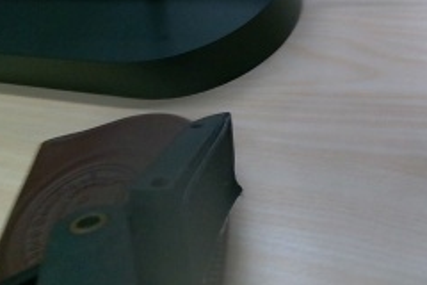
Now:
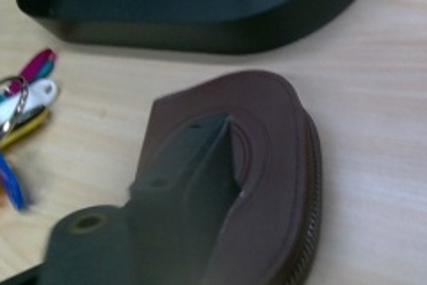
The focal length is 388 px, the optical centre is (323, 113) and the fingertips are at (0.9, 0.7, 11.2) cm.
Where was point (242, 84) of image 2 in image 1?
[150, 127]
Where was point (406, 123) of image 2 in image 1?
[319, 175]
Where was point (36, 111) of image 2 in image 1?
out of view
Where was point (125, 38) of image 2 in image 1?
[19, 74]
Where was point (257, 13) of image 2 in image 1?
[174, 55]
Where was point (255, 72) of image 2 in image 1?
[165, 115]
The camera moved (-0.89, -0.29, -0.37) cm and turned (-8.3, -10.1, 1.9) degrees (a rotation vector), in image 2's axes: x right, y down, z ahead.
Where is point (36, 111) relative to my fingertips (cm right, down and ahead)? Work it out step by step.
Same point in image 1: out of view, so can't triangulate
Depth ≈ 25.3 cm
Right of the camera ≈ -18.9 cm
Down from the camera ≈ -0.1 cm
Offset = (right, down, depth) - fingertips = (-18.9, -0.1, 25.3) - (0.9, 0.7, 11.2) = (-19.8, -0.8, 14.1) cm
Is that point where the fingertips would close? no
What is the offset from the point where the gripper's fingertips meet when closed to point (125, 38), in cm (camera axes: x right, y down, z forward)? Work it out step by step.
Same point in image 1: (19, 74)
Lens distortion: small, but the parallax is too slight for a reliable depth
Depth ≈ 25.7 cm
Right of the camera = (x - centre x) × depth / focal length = (125 - 323) × 25.7 / 388 = -13.1 cm
Down from the camera = (y - centre y) × depth / focal length = (38 - 113) × 25.7 / 388 = -5.0 cm
Offset = (right, down, depth) - fingertips = (-13.1, -5.0, 25.7) - (0.9, 0.7, 11.2) = (-14.0, -5.7, 14.5) cm
Is that point where the fingertips would close? no
